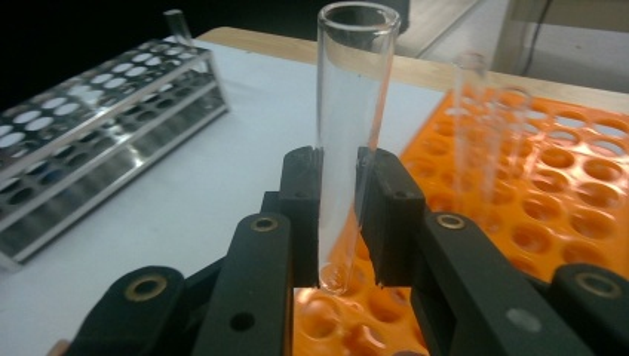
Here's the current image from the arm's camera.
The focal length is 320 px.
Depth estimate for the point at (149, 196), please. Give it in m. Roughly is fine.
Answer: 0.29 m.
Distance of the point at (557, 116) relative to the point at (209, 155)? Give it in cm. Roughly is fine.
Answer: 29 cm.
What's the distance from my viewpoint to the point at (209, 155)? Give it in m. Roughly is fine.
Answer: 0.32 m.
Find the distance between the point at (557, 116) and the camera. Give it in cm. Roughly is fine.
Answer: 23 cm.
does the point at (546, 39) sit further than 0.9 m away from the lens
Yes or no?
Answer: Yes.
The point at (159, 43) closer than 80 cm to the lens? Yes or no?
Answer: Yes.
